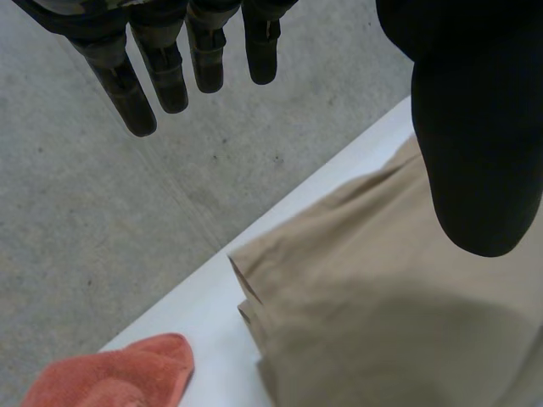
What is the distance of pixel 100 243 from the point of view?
562 millimetres

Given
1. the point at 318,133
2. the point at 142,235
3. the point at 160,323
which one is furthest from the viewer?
the point at 318,133

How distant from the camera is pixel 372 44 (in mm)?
839

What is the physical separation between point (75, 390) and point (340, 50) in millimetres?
812

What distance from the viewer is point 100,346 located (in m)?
0.56

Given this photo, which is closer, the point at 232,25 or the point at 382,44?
the point at 232,25

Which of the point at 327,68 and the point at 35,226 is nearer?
the point at 35,226

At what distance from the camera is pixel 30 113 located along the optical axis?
0.53 m

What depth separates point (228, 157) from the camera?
66.6cm

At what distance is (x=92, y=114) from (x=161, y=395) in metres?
0.48

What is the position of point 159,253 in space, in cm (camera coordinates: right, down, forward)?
(-20.5, 8.5, 60.3)

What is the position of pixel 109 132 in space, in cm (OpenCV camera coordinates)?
(-28.3, -12.8, 57.5)

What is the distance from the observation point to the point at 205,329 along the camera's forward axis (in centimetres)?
37.0

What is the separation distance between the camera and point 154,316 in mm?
529

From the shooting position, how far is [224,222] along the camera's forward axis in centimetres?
65.8

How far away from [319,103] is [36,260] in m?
0.63

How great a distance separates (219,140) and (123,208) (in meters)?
0.22

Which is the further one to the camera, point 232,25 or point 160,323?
point 232,25

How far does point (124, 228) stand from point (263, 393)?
0.44 meters

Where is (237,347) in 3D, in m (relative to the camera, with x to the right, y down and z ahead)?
(-0.031, 0.127, 0.299)

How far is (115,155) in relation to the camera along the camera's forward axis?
1.897ft

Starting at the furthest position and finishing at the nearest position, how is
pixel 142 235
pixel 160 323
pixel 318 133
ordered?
1. pixel 318 133
2. pixel 142 235
3. pixel 160 323

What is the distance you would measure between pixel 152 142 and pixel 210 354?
418mm
